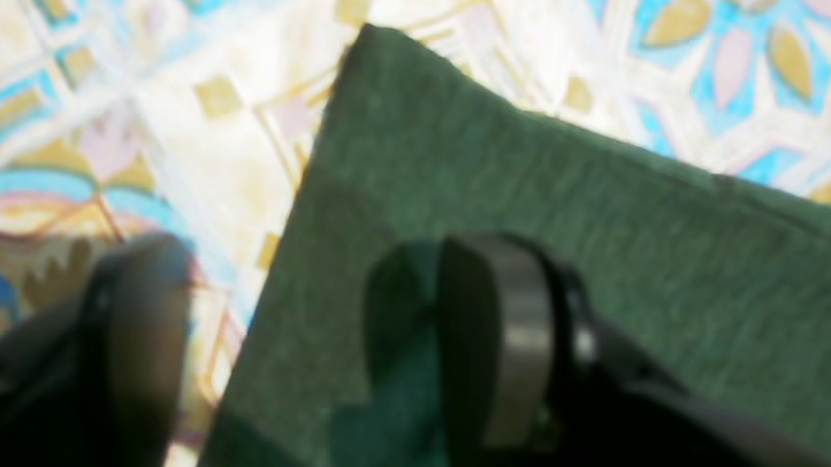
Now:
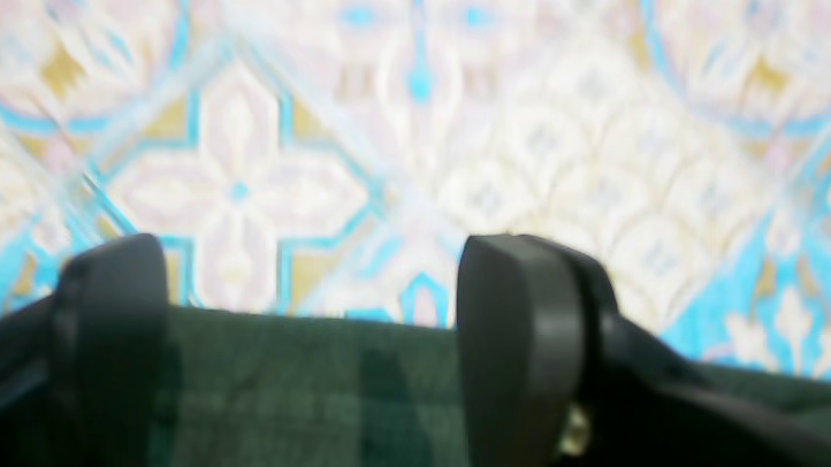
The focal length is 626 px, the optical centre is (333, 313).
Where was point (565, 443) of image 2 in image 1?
on the gripper
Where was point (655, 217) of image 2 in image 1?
out of view
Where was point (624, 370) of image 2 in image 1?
on the gripper
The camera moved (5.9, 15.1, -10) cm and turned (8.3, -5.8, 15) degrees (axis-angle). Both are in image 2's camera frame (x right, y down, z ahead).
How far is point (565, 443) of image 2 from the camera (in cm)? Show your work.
In image 1: it moves with the camera, so can't triangulate
Depth by eye ~ 8.4 cm
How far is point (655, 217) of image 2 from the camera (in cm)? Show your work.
In image 1: out of view, so can't triangulate
Depth by eye ~ 21.3 cm
